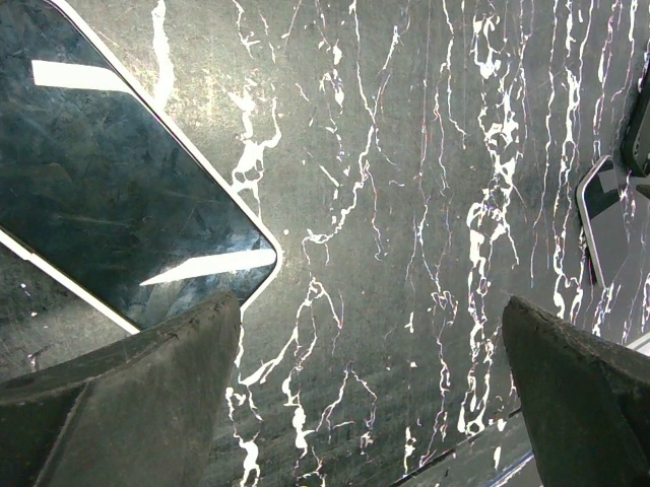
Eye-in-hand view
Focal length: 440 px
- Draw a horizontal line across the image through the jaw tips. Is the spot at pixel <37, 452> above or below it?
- The spot at pixel <37, 452> appears below the jaw tips in the image.
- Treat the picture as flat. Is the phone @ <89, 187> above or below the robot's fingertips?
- In the picture, the phone @ <89, 187> is above the robot's fingertips.
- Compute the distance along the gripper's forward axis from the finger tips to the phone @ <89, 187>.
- 44mm in the pointing direction.
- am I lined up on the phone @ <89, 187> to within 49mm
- Nope.
